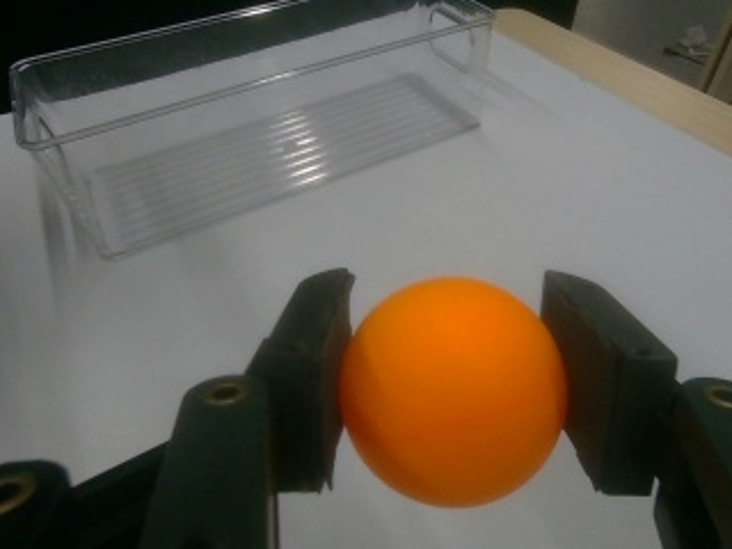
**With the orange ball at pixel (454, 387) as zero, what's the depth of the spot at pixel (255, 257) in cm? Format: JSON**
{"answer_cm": 20.3}

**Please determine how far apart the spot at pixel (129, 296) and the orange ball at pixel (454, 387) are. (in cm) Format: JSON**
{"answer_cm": 23.1}

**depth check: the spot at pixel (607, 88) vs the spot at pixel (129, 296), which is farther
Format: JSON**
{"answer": "spot at pixel (607, 88)"}

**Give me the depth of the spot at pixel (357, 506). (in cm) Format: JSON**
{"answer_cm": 18.0}

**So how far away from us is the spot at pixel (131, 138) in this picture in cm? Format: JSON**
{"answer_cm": 24.0}

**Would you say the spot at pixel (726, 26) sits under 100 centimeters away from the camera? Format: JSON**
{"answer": false}

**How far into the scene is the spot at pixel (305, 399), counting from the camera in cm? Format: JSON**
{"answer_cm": 6.3}

